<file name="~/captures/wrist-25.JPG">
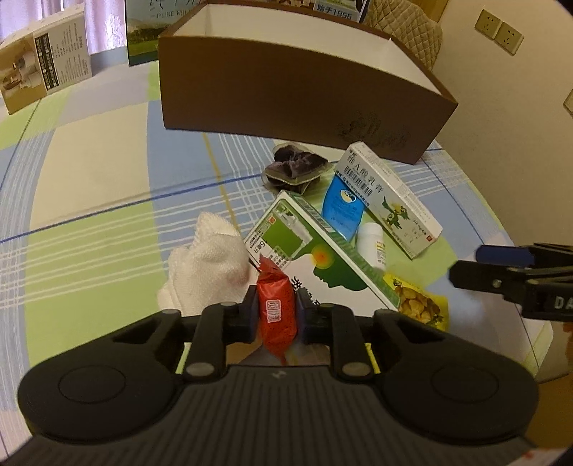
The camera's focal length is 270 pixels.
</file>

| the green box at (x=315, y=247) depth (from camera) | 7 inches. |
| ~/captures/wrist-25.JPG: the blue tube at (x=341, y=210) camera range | 10 inches. |
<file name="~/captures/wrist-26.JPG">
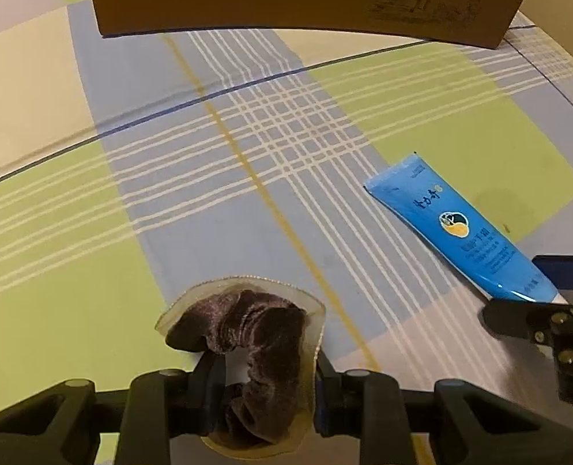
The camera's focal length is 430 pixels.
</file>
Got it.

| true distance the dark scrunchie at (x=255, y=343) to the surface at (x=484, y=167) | 8 inches. |
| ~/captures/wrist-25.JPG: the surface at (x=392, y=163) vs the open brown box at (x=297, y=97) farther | The surface at (x=392, y=163). |
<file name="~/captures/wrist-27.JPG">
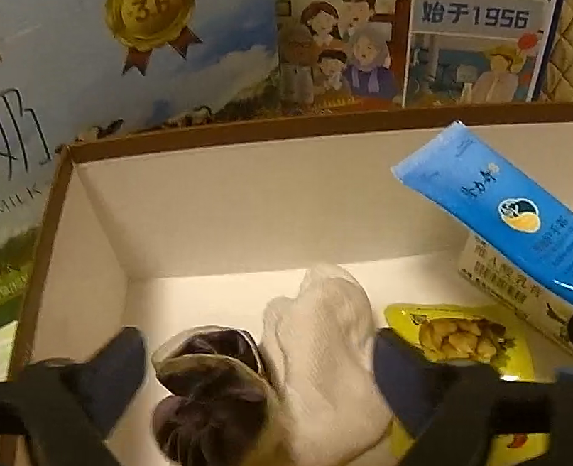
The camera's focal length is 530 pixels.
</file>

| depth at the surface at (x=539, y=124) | 10 inches. |
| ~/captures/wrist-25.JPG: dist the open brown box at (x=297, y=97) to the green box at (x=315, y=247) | 7 inches. |
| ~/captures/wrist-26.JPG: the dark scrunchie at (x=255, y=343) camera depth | 5 inches. |
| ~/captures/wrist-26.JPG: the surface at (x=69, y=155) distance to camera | 9 inches. |
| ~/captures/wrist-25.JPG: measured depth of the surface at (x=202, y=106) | 10 inches. |
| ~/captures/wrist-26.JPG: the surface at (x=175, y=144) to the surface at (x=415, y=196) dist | 6 inches. |
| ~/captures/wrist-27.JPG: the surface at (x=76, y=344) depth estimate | 9 inches. |
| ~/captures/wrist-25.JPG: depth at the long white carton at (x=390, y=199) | 10 inches. |
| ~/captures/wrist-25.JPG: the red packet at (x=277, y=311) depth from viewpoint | 5 inches. |
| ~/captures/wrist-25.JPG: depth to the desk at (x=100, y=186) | 9 inches. |
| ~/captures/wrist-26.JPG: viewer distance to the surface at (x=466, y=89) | 12 inches. |
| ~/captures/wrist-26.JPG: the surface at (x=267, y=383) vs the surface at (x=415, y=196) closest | The surface at (x=267, y=383). |
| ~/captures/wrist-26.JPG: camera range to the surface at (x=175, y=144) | 10 inches. |
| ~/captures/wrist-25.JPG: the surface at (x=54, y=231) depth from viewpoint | 8 inches. |
